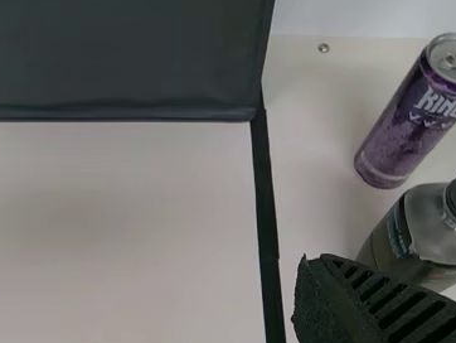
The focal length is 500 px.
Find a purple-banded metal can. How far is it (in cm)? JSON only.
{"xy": [454, 71], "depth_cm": 37.6}
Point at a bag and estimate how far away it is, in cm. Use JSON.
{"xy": [69, 27], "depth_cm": 41.3}
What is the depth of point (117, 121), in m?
0.534
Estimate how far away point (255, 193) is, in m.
0.500
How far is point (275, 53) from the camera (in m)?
0.580
